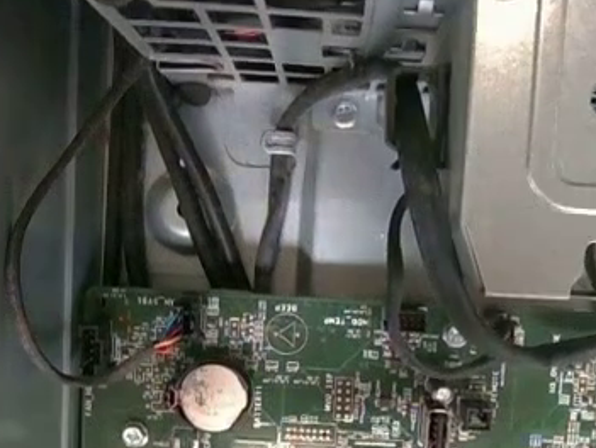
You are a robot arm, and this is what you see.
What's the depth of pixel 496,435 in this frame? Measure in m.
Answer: ~0.196 metres
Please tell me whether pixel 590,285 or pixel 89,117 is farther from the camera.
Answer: pixel 89,117
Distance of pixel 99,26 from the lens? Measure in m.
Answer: ~0.208 metres
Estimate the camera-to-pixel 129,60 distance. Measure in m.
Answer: ~0.193 metres
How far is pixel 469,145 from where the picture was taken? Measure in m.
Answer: ~0.117 metres
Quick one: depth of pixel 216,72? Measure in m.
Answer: ~0.197 metres
